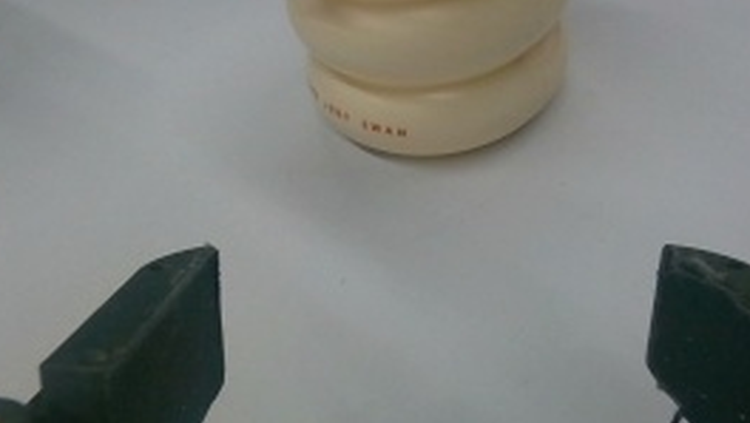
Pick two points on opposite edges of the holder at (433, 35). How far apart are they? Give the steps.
Physical size ~ 9.5 cm
Opposite edges: (296, 31), (563, 31)
Size in the image = 563 - 296 = 267 px
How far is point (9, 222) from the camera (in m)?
0.248
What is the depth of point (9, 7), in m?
0.374
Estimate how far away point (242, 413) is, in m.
0.180
